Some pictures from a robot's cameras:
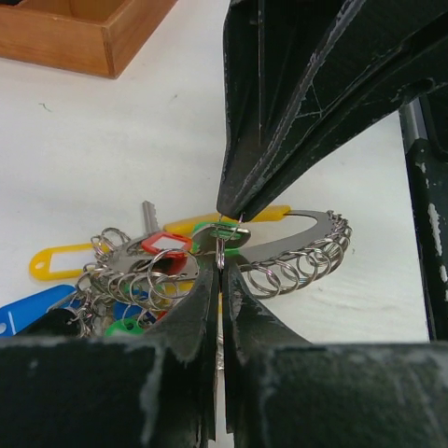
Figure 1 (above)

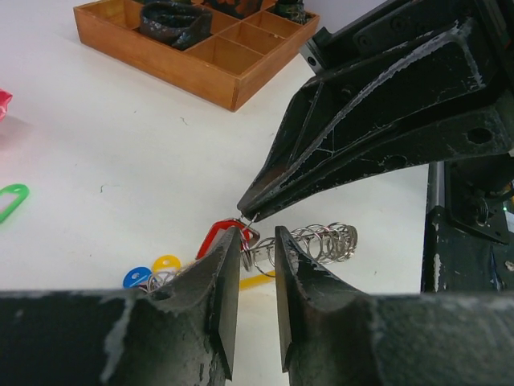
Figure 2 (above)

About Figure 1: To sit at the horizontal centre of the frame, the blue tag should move right.
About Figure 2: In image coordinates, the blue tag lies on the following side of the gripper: left.
